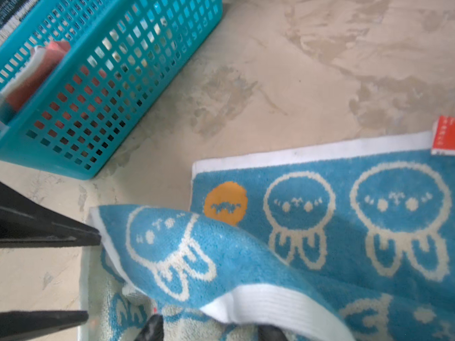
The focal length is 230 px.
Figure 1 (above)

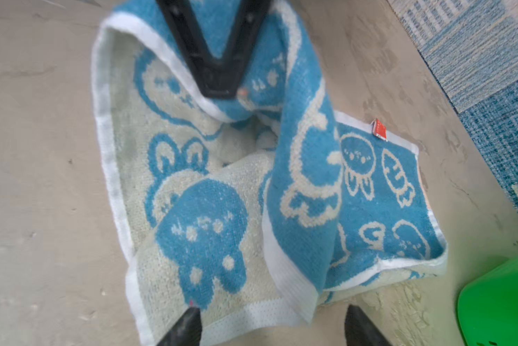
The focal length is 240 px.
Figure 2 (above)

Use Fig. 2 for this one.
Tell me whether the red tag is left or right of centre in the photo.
right
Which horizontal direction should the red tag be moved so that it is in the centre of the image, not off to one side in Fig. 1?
left
